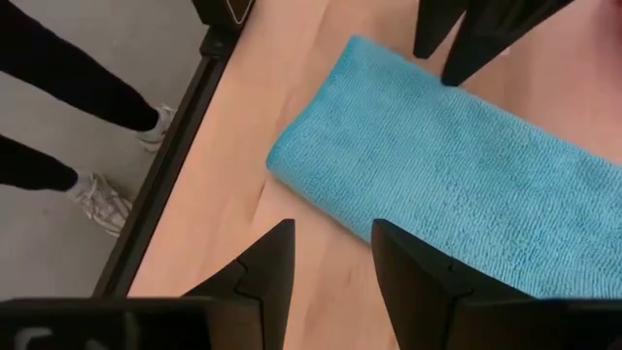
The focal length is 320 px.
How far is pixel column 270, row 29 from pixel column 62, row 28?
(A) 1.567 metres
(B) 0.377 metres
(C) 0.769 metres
A

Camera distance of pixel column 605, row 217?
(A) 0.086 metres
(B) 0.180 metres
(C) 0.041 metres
B

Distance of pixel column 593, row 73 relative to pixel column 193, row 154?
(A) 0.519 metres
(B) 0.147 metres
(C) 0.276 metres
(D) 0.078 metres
C

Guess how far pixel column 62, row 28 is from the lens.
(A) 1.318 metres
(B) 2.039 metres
A

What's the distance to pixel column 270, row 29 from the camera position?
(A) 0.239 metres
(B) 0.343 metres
A

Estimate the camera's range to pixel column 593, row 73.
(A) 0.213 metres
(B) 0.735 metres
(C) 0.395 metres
A

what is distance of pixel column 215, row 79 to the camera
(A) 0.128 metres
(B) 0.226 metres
B

